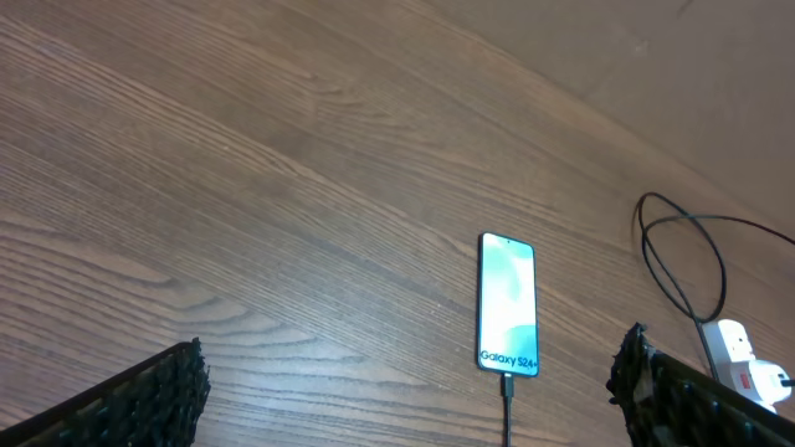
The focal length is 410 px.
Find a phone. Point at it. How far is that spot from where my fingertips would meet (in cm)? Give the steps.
Where the fingertips would meet: pixel (394, 366), depth ~ 9.5 cm
Phone: pixel (506, 273), depth ~ 46.9 cm
Ahead = object depth - fingertip depth = 46.9 - 9.5 = 37.4 cm
Right of the fingertips ~ 12.6 cm
Down from the fingertips ~ 2.4 cm
Distance = sqrt(ahead**2 + right**2 + down**2) = sqrt(37.4**2 + 12.6**2 + 2.4**2) = 39.5 cm
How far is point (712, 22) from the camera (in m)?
0.549
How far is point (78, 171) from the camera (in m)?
0.345
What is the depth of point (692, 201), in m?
0.700
